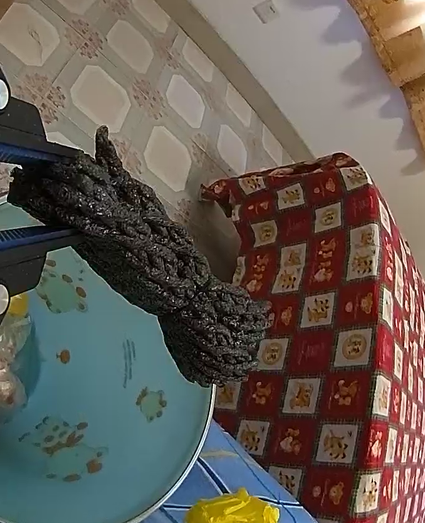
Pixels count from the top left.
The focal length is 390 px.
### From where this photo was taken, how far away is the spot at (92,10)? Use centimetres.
103.2

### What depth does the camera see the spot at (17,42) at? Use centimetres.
80.2

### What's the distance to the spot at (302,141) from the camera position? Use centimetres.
193.0

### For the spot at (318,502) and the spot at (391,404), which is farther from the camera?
spot at (391,404)

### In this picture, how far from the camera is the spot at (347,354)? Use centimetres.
74.8

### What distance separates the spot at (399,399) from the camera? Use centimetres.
77.2

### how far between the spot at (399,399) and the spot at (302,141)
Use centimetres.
149.4

